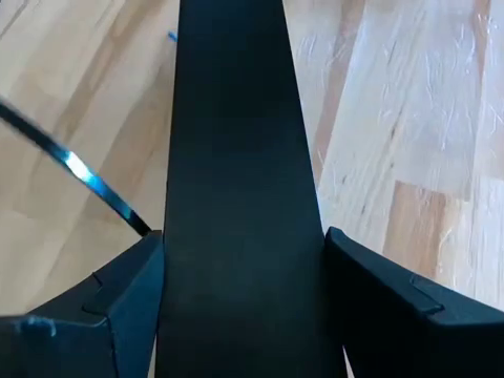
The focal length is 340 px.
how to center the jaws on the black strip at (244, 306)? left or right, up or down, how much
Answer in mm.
left: 3 mm and down: 1 mm
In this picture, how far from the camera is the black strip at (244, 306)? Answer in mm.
85 mm
